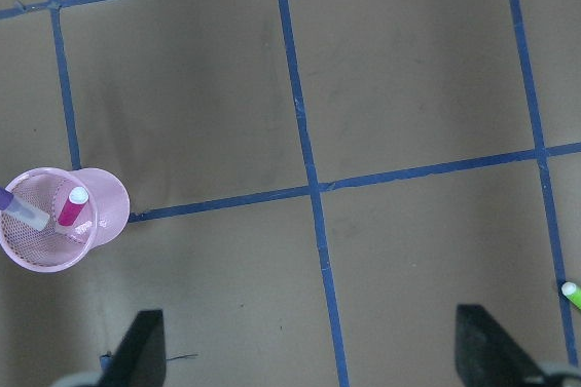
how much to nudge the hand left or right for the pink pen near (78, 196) left: 0.174 m
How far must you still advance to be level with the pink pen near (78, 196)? about 0.239 m
